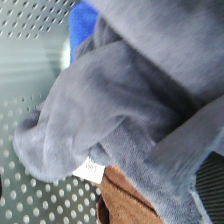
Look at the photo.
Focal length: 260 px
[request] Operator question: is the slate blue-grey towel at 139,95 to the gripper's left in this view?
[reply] no
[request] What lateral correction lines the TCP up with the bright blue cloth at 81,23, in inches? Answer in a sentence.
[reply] The TCP must translate sideways to align with the bright blue cloth at 81,23, by 0.5in left.
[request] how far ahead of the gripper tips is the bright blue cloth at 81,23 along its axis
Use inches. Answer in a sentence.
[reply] The bright blue cloth at 81,23 lies ahead of the gripper tips, along the gripper axis, by 5.8in.
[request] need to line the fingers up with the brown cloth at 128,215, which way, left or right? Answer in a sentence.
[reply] The lateral correction needed for the brown cloth at 128,215 is to the right.
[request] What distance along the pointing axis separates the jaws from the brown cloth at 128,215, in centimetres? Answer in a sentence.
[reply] Depth-wise, along the approach, the brown cloth at 128,215 lies in front of the fingers by 7.0cm.
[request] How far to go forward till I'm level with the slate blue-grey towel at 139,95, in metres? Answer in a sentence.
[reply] To be level with the slate blue-grey towel at 139,95, the gripper must still advance 0.051m.
